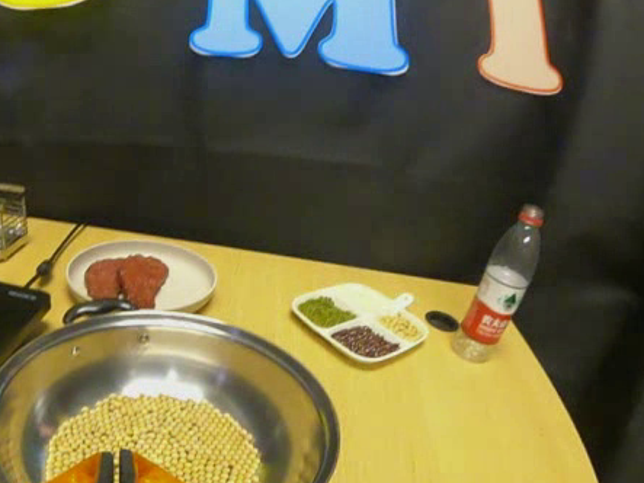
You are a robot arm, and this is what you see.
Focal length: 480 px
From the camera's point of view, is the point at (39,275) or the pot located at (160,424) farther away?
point at (39,275)
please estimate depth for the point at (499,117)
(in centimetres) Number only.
79
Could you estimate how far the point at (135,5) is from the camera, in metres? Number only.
0.65
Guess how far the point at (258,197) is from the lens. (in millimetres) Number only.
801
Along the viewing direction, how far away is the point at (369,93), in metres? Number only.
0.76
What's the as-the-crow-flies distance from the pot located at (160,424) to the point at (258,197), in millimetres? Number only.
522
